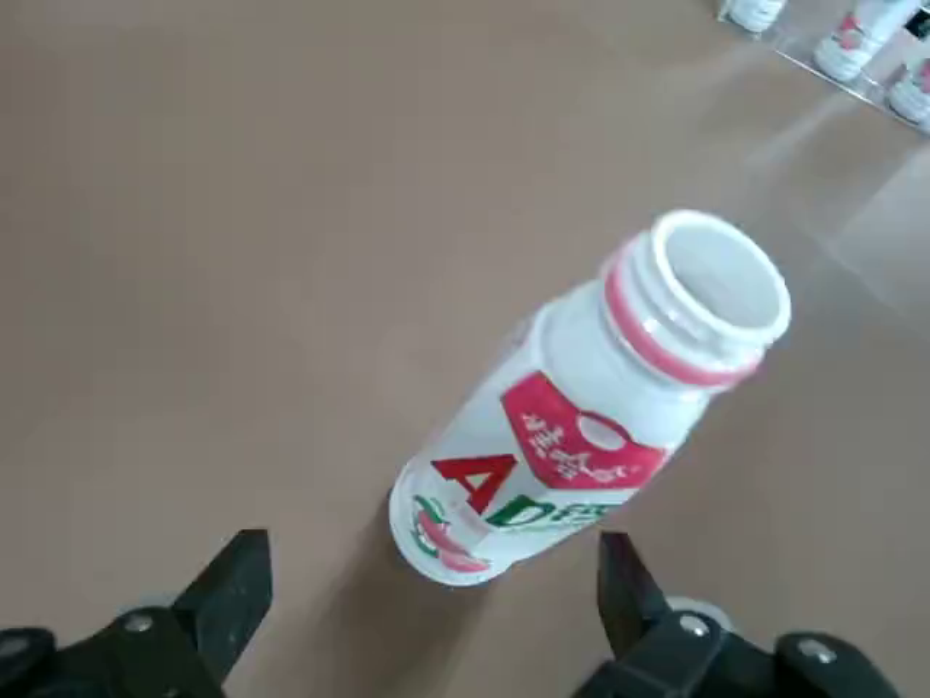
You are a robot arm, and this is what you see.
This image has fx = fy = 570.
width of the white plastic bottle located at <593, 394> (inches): 2.2
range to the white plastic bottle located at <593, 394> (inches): 5.7
